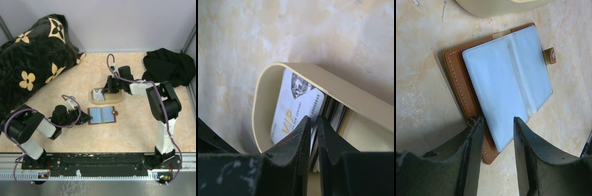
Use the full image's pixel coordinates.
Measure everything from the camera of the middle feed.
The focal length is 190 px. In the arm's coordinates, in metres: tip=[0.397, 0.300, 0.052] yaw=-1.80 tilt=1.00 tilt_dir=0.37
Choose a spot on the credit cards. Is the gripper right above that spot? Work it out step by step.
Credit cards: at (296, 103)
Where the gripper would land: (314, 118)
Gap right in the picture ≈ -0.022 m
Gap up in the picture ≈ 0.010 m
Picture right, in the arm's axes = (cos(yaw), sin(yaw)) = (cos(-1.80), sin(-1.80)) = (-0.227, -0.974)
Picture up, in the arm's axes = (-sin(yaw), cos(yaw)) = (0.974, -0.227)
Move = gap right × picture right + gap up × picture up = -0.022 × (-0.227, -0.974) + 0.010 × (0.974, -0.227) = (0.015, 0.019) m
Target = tip + move = (0.397, 0.300) + (0.015, 0.019) = (0.412, 0.319) m
Length of the move = √(0.015² + 0.019²) = 0.024 m
Lined up (within 0.02 m)? 0.024 ≥ 0.02, so no
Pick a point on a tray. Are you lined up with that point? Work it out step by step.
Tray: at (378, 107)
Where the gripper would land: (314, 118)
Gap right in the picture ≈ 0.048 m
Gap up in the picture ≈ 0.014 m
Picture right, in the arm's axes = (cos(yaw), sin(yaw)) = (cos(-1.80), sin(-1.80)) = (-0.227, -0.974)
Picture up, in the arm's axes = (-sin(yaw), cos(yaw)) = (0.974, -0.227)
Move = gap right × picture right + gap up × picture up = 0.048 × (-0.227, -0.974) + 0.014 × (0.974, -0.227) = (0.003, -0.050) m
Target = tip + move = (0.397, 0.300) + (0.003, -0.050) = (0.400, 0.250) m
Length of the move = √(0.003² + (-0.050)²) = 0.050 m
Lined up (within 0.02 m)? 0.050 ≥ 0.02, so no
